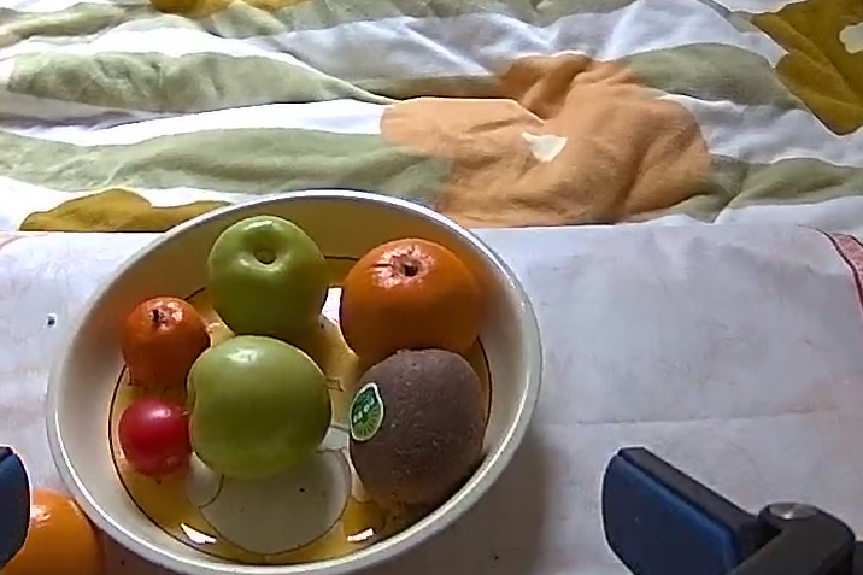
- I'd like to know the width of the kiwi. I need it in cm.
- 4.8 cm
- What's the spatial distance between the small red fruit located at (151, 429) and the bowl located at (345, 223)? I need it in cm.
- 13.7 cm
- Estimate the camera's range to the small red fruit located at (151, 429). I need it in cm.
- 34.1 cm
